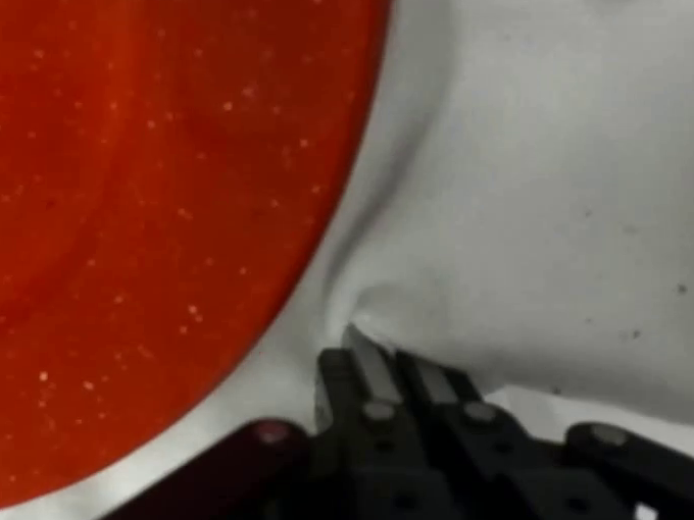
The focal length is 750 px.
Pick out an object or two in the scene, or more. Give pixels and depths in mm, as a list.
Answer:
- red plate (162, 336): 152 mm

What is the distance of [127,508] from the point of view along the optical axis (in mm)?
99

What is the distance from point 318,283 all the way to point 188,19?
60 mm

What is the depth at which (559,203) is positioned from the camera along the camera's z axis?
148mm

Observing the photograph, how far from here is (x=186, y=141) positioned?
13.6 centimetres

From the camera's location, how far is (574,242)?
15.0cm

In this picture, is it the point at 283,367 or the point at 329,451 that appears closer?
the point at 329,451

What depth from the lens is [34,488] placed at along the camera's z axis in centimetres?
16.7

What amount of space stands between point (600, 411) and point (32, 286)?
0.415 ft

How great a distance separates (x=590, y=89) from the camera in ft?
0.468

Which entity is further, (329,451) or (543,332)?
(543,332)

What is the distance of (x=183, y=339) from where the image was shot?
0.151 metres

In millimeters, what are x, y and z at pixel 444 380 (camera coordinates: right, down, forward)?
(19, 24, 150)

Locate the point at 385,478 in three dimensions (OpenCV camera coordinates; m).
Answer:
(0.005, 0.030, 0.104)

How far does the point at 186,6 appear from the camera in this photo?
0.127m

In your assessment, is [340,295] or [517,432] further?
[340,295]

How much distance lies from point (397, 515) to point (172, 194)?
0.075m

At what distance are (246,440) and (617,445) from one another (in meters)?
0.059
